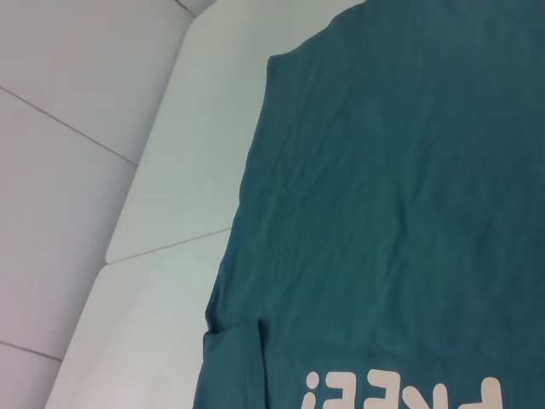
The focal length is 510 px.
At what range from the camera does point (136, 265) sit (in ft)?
2.60

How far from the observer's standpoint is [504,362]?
320 mm

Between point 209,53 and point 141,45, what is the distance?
0.19 meters

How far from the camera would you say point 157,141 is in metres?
0.99

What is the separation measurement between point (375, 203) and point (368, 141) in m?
0.08

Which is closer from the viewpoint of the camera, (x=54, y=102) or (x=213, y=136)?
(x=213, y=136)

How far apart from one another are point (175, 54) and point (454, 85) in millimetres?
817

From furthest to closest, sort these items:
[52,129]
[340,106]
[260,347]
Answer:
[52,129]
[340,106]
[260,347]

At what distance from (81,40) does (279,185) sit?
63.3cm

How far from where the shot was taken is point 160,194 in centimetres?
85.1

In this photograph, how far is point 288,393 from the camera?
0.44 metres

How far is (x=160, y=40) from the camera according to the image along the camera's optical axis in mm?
1127

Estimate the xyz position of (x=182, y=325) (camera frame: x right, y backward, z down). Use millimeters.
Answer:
(-113, -617, 141)

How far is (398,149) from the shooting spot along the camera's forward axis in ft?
1.56

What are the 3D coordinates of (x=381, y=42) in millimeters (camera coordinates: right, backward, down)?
(116, -575, -182)

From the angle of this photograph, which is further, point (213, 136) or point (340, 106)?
point (213, 136)

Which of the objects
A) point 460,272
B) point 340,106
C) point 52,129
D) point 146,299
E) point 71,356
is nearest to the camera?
point 460,272

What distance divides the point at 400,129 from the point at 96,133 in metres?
0.69

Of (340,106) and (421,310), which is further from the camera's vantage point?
(340,106)

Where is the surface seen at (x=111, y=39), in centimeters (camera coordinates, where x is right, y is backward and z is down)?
(-33.4, -104.7, -33.7)

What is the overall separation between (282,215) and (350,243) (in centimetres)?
11.7

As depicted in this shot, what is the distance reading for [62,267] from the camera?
909 millimetres

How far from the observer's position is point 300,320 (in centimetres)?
46.9
